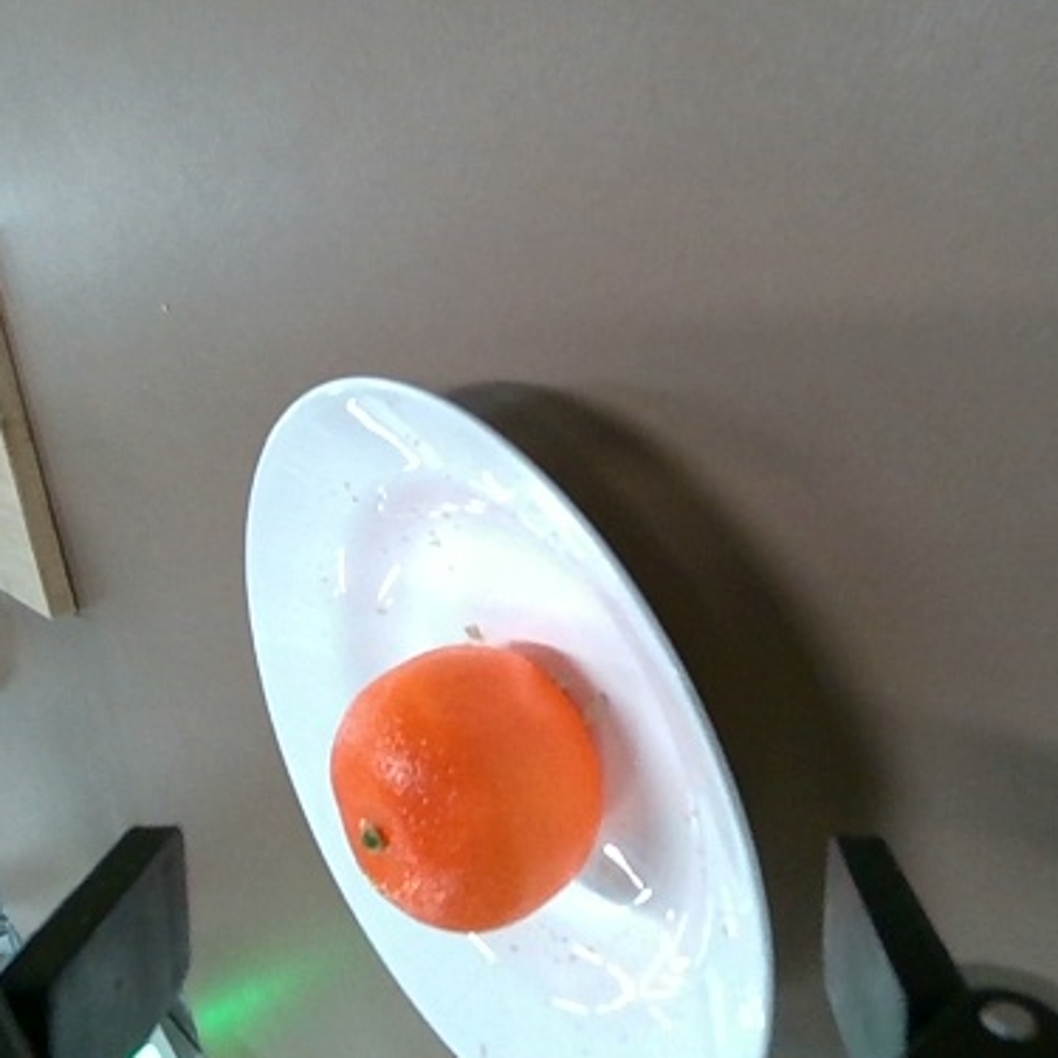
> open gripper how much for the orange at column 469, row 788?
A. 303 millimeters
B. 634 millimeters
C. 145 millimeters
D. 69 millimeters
D
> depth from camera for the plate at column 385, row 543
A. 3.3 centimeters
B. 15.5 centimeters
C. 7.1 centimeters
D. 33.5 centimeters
D
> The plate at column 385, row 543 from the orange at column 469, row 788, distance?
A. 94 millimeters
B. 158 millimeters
A
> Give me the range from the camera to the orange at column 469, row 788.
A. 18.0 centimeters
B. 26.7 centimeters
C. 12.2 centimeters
B
